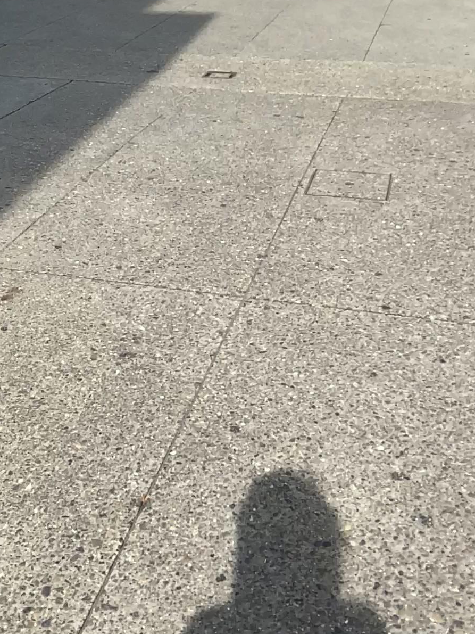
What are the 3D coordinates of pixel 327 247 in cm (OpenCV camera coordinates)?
(39, -30, 365)

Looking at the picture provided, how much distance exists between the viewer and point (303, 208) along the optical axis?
4.05 m

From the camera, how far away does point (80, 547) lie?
2081 mm

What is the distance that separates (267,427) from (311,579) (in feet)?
1.97

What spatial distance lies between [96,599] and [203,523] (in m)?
0.35

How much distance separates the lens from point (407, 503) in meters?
2.24

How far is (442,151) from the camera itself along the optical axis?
15.5ft

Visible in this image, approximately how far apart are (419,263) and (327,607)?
6.19 feet

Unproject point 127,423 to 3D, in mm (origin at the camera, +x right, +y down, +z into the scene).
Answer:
(-328, 319, 2527)

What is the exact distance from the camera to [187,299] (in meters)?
3.21

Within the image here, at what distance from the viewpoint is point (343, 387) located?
2704mm

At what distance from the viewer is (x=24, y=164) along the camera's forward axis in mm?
4538

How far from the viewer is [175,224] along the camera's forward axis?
12.7 feet

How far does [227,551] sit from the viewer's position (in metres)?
2.09

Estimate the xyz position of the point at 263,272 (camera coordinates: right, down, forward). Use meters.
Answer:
(0.11, -0.18, 3.43)

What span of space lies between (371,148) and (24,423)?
116 inches
